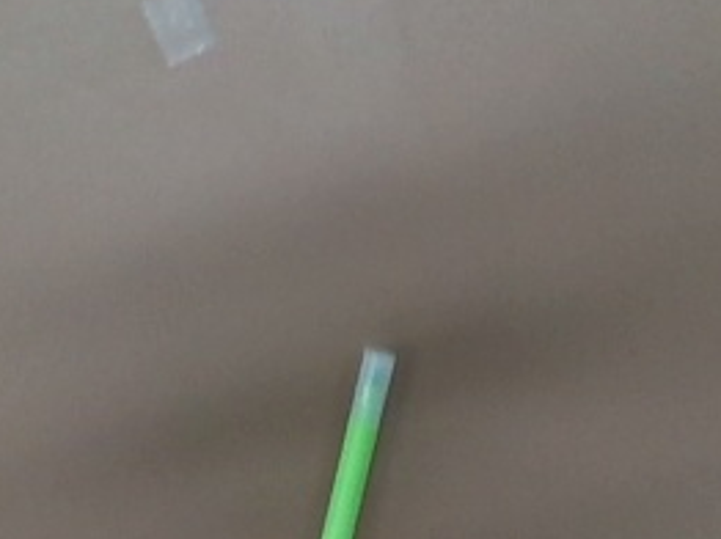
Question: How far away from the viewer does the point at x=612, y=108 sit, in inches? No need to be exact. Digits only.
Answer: 20

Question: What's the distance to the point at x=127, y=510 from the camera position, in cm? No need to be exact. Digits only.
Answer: 53

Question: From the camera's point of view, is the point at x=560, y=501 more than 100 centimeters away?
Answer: no

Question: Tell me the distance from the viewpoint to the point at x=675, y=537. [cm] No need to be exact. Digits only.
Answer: 55

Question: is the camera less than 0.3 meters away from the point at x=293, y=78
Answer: no

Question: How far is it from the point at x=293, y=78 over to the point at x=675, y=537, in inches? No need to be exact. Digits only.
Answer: 12

